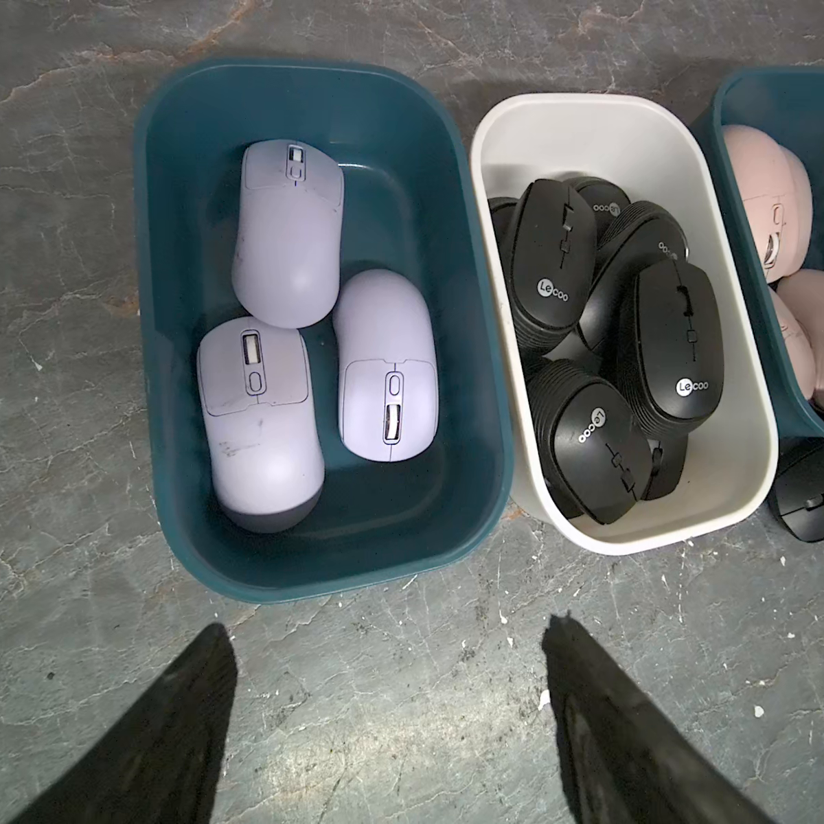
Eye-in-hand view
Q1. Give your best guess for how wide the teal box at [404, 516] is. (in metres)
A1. 0.166 meters

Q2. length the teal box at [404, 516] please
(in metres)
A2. 0.245 meters

